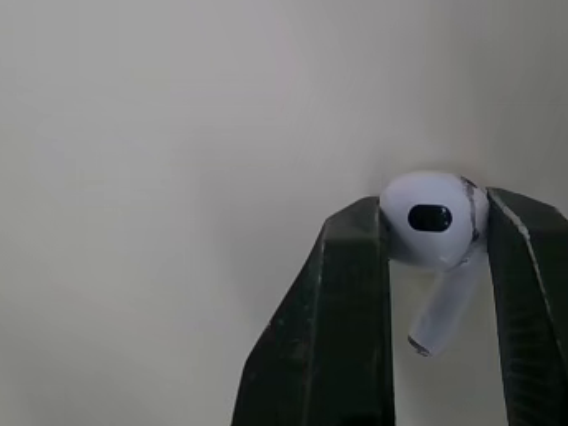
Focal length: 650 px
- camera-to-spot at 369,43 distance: 10.4 cm
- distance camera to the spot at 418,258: 9.7 cm
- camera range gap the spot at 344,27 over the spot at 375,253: 2.8 cm
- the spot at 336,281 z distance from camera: 7.4 cm
